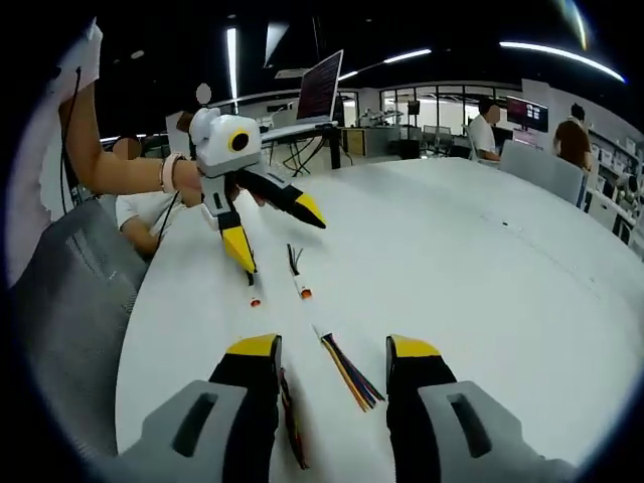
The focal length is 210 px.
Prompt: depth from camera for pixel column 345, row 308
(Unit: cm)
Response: 18.5

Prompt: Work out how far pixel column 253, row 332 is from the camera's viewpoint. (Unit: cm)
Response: 16.6

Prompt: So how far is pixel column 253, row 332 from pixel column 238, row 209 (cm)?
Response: 32.6

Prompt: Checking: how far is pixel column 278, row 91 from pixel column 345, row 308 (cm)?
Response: 627.1

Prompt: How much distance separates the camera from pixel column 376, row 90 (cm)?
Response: 493.7

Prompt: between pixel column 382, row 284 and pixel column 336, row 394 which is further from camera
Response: pixel column 382, row 284

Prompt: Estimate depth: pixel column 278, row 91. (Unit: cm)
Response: 456.5

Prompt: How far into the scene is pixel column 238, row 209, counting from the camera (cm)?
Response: 42.5

